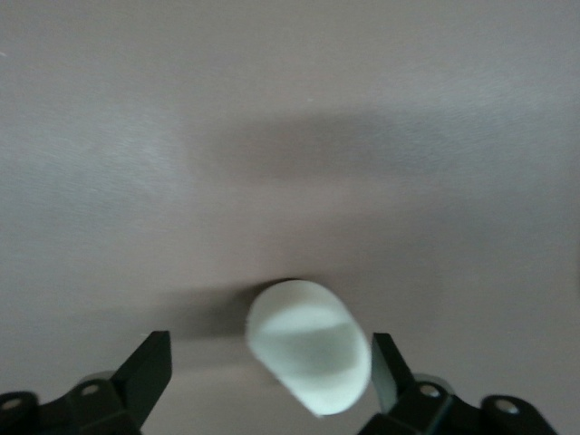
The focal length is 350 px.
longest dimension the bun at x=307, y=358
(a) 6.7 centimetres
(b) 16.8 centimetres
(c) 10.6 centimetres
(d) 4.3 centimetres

a

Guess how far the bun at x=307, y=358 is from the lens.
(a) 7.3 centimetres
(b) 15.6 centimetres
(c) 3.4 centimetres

b

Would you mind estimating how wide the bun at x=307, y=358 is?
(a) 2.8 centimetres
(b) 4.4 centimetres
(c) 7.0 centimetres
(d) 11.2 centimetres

b

